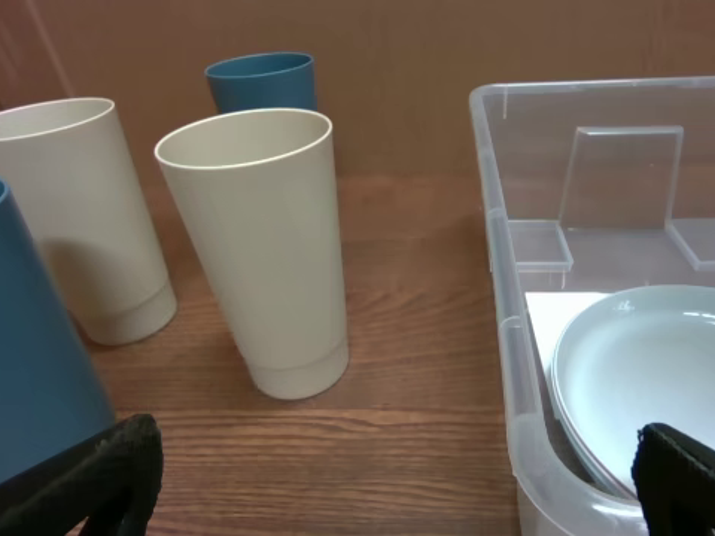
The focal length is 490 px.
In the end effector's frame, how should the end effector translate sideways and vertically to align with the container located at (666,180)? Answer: 23.9 centimetres to the right, then 4.7 centimetres down.
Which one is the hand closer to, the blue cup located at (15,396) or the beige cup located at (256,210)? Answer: The beige cup.
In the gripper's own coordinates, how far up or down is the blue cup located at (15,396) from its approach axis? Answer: 7.7 centimetres down.
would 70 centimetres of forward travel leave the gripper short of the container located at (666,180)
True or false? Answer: False.
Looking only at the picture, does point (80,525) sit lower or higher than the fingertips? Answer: Lower.
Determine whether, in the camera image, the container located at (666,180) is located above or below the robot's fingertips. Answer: Above.
